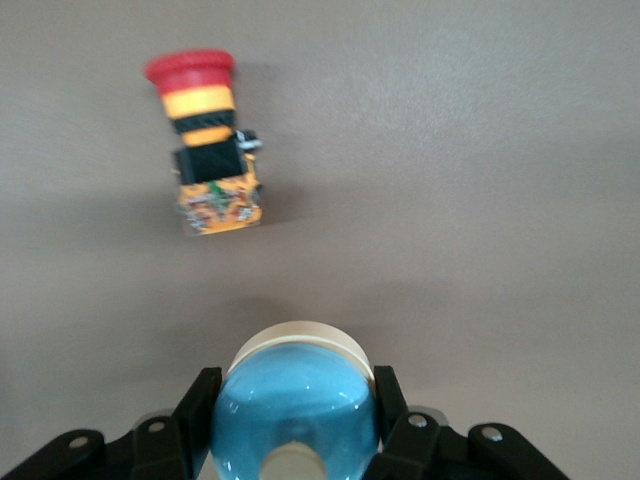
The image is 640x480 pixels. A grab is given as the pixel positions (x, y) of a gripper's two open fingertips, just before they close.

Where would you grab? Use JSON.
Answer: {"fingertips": [[161, 158], [282, 135]]}

